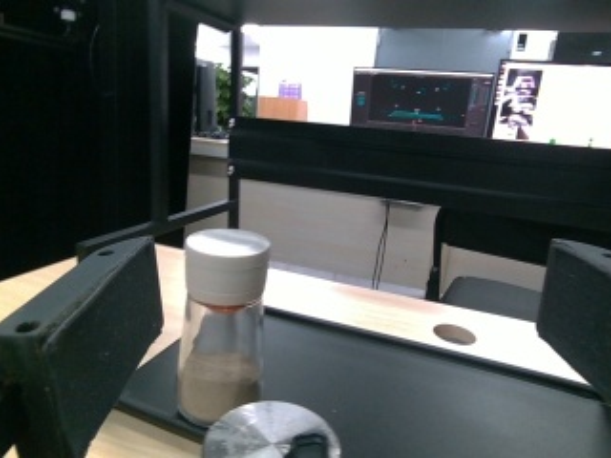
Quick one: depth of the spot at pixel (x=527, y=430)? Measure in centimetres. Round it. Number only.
31
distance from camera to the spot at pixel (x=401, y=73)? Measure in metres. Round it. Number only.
1.81
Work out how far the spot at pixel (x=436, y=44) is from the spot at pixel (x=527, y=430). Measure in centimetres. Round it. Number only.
369
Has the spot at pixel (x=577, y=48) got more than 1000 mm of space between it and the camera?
Yep.
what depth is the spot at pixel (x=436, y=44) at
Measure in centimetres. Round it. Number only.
345
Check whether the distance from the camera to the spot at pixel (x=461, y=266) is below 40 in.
Nope.
